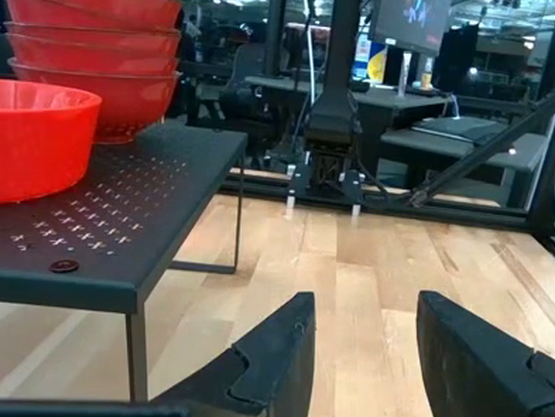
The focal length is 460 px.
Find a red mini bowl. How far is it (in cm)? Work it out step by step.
Location: (158, 43)
Opposite edges: (24, 36), (179, 43)
Span in the image = sqrt((179 - 24)**2 + (43 - 36)**2) = 155 px
Actual span ~ 10.4 cm
Distance = focal length * actual span / span in the image = 460 * 10.4 / 155 = 30.9 cm
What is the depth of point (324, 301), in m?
0.474
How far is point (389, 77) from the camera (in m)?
1.373
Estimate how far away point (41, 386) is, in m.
0.316
